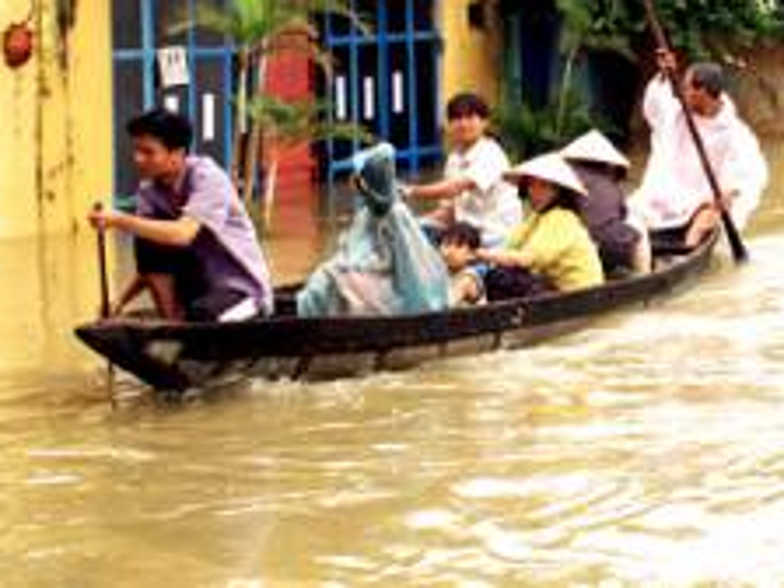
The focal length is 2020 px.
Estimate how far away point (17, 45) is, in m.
14.859
